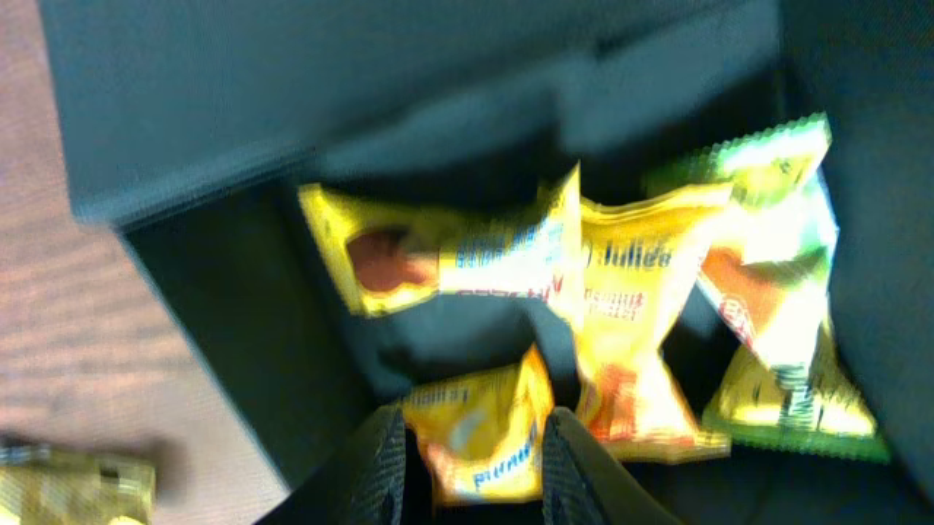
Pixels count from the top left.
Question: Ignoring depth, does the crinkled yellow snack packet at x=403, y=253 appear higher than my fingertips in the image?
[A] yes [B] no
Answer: [A] yes

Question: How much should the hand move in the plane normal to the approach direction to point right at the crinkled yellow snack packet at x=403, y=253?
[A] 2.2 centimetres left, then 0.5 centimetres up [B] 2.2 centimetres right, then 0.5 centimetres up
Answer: [A] 2.2 centimetres left, then 0.5 centimetres up

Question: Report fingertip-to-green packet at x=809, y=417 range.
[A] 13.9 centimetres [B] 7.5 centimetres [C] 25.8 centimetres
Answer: [A] 13.9 centimetres

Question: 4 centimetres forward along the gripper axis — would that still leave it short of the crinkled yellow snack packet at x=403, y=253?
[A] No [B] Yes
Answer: [B] Yes

